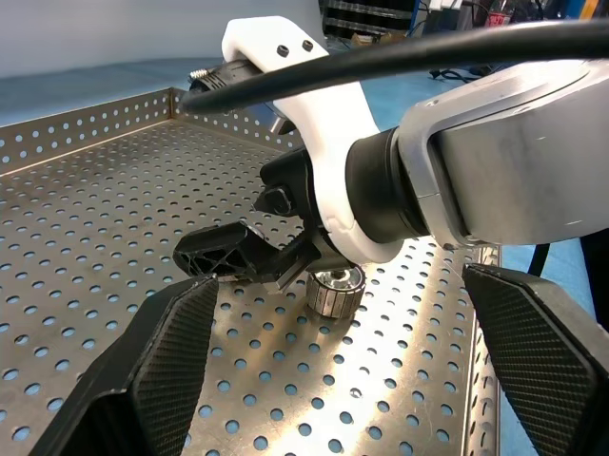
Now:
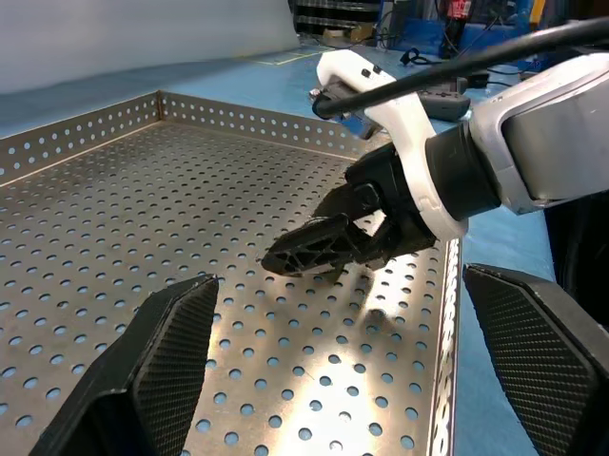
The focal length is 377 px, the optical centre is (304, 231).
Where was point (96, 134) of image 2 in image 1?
[98, 130]
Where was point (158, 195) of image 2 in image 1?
[155, 205]
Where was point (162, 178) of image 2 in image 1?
[162, 186]
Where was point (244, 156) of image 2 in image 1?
[255, 167]
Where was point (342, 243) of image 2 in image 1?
moved
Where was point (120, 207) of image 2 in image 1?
[111, 217]
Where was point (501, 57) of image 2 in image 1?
moved
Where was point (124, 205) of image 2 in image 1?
[115, 215]
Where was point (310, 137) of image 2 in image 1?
hidden
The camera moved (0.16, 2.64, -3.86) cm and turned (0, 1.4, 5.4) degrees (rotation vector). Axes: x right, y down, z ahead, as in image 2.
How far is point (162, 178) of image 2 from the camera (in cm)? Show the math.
Same point in image 1: (162, 186)
Lens distortion: small
With the camera's turn undone = (162, 186) rotated by (0, -1.4, -5.4) degrees = (148, 200)
Disparity in y = 200 - 178 = 22 px
Pixels from centre = 200 - 231 = -31 px
Depth = (focal length * move down - pixels from centre * move ahead) / disparity = (377 * 2.64 - (-31) * (-3.86)) / 22 = (995.28 - 119.66) / 22 = 875.62 / 22 = 39.8 cm
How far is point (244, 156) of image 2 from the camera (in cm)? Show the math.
Same point in image 1: (255, 167)
Lens distortion: small
With the camera's turn undone = (255, 167) rotated by (0, -1.4, -5.4) degrees = (240, 172)
Disparity in y = 172 - 156 = 16 px
Pixels from centre = 172 - 231 = -59 px
Depth = (focal length * move down - pixels from centre * move ahead) / disparity = (377 * 2.64 - (-59) * (-3.86)) / 16 = (995.28 - 227.74) / 16 = 767.54 / 16 = 48.0 cm
